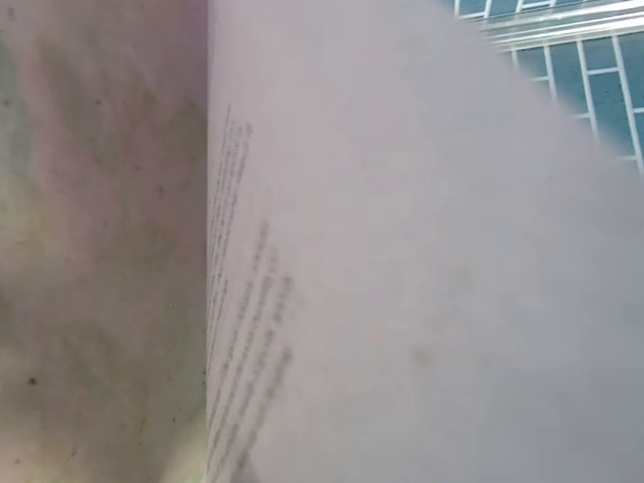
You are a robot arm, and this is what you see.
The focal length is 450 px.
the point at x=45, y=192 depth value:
11.8 centimetres
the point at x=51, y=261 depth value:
12.0 centimetres
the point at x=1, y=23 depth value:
10.6 centimetres
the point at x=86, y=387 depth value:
13.3 centimetres
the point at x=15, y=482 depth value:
10.5 centimetres
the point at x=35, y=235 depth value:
11.4 centimetres
